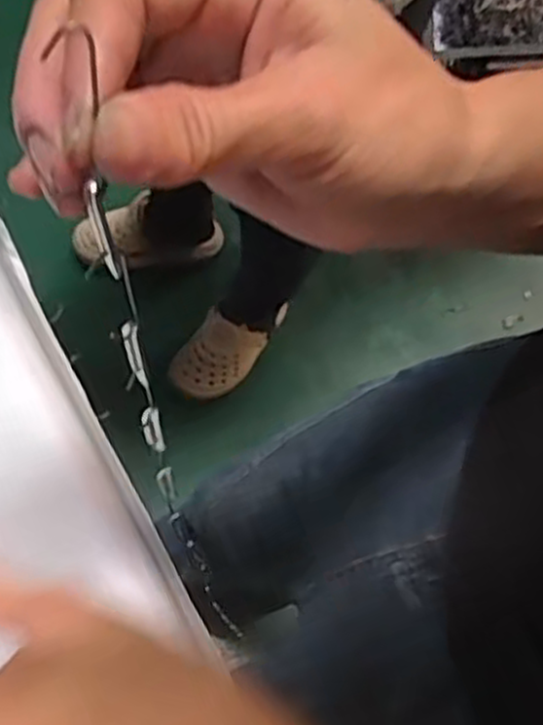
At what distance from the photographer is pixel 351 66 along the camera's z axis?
7.97 inches

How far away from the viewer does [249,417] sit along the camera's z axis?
4.024 ft

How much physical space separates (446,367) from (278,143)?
1.099ft

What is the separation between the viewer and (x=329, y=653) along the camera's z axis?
427 millimetres

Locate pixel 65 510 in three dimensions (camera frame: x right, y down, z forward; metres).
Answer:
(-0.109, 0.080, 0.397)

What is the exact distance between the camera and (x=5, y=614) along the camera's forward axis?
0.683 feet

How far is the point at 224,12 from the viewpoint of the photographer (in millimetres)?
201

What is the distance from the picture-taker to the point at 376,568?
1.412 feet

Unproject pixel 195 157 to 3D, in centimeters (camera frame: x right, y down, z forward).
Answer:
(-1.8, -4.4, 19.0)

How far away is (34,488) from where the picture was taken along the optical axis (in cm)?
39.8

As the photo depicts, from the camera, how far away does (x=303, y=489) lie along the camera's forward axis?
0.545 meters

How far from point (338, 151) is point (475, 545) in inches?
9.39

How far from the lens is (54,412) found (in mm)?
424

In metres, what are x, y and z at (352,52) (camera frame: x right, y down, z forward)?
(0.018, -0.069, 0.204)
